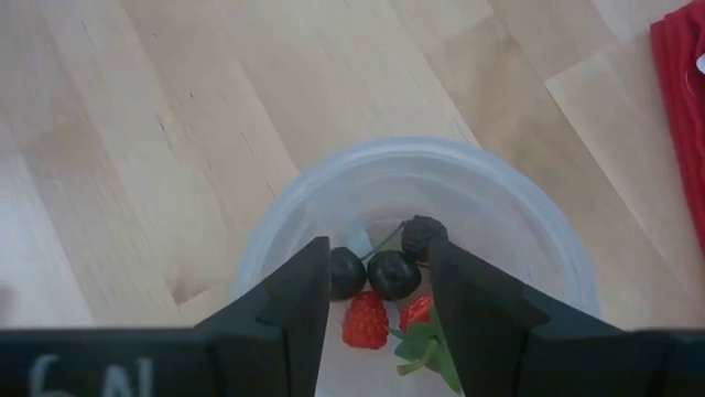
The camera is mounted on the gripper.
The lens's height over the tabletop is 7.5 inches.
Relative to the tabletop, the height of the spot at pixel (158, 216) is 0.0 inches.
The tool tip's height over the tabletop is 3.2 inches.
